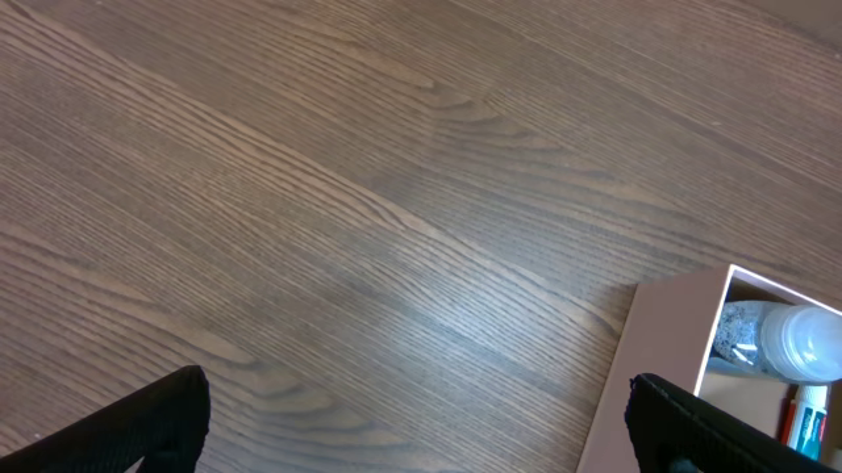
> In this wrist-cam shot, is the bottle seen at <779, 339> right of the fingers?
yep
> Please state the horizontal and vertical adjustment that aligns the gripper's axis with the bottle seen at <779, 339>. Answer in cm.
20 centimetres right, then 9 centimetres down
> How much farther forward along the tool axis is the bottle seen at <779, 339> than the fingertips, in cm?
12 centimetres
